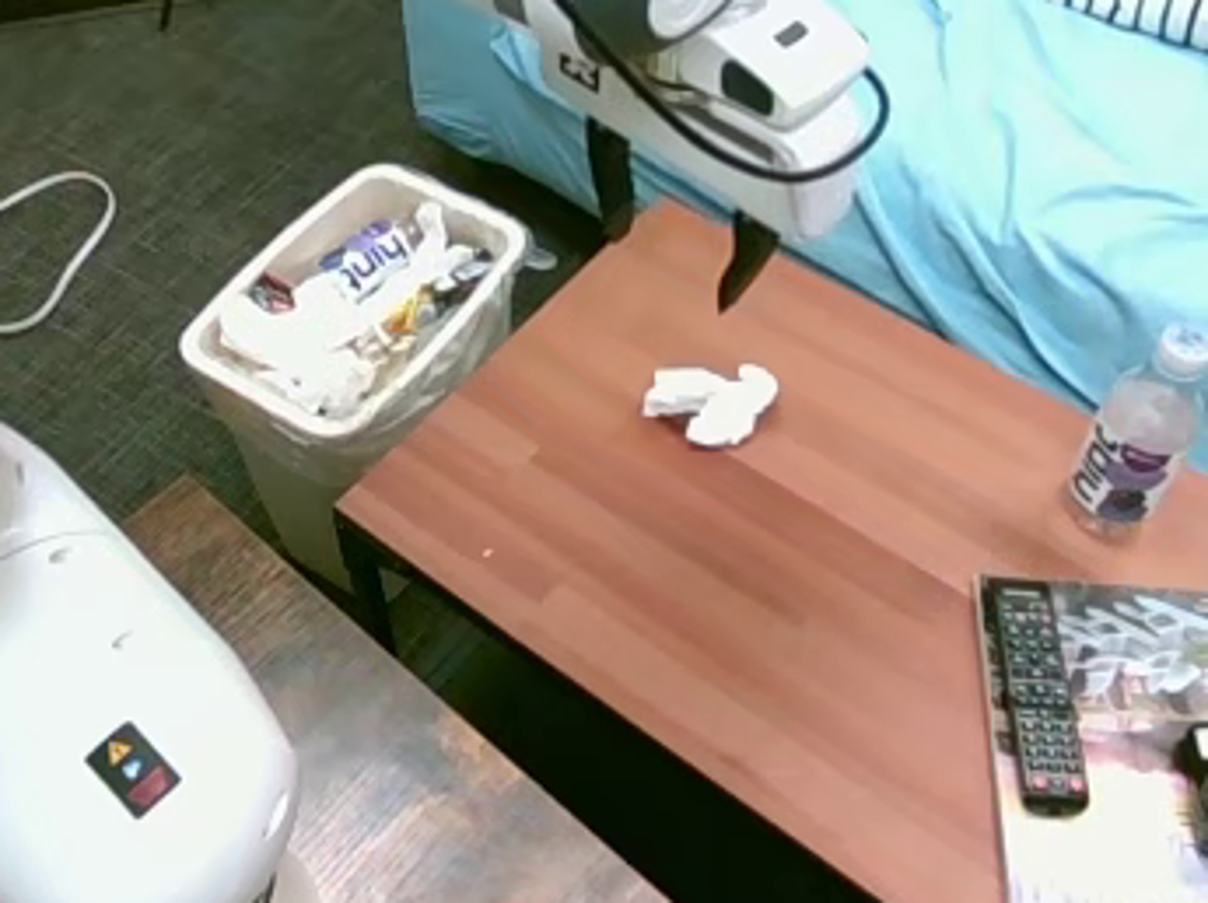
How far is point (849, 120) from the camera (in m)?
0.68
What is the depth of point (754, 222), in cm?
73.6
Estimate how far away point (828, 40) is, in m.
0.66
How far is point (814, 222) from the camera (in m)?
0.69
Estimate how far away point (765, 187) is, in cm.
70.4
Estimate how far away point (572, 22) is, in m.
0.56
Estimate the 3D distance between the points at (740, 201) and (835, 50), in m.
0.11
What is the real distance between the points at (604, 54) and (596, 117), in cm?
21.8
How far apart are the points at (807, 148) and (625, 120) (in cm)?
13.3
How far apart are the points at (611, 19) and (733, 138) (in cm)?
16.8
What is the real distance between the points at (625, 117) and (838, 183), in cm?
13.2
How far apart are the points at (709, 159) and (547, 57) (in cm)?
12.2
